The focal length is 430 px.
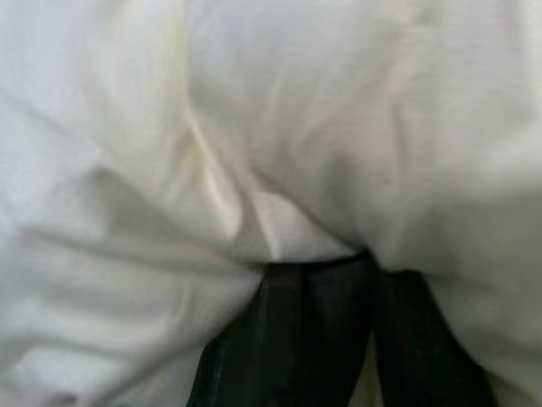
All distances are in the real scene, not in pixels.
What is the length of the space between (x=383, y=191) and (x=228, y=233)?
27mm

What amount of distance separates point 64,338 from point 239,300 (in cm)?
3.2

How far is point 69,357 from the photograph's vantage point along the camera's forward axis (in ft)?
0.253

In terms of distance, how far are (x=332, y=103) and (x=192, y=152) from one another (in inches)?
0.96

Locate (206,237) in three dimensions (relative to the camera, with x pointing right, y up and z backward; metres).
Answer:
(-0.011, -0.006, -0.072)

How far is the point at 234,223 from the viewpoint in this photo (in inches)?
2.83

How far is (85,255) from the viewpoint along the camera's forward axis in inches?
2.86

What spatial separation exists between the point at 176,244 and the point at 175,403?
3.2cm

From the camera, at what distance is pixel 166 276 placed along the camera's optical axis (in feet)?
0.244

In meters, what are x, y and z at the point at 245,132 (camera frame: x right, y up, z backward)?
(-0.004, 0.011, -0.069)

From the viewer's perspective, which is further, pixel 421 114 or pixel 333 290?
pixel 333 290

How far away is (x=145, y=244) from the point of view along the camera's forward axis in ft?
0.237

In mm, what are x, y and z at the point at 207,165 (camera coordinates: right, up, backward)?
(-10, 6, -71)

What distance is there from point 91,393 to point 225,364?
0.094 feet

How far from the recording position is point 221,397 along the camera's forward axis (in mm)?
65

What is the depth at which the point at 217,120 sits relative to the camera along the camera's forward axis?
69 mm

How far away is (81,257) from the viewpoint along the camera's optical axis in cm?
7.3

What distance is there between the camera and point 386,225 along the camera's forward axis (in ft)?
0.222
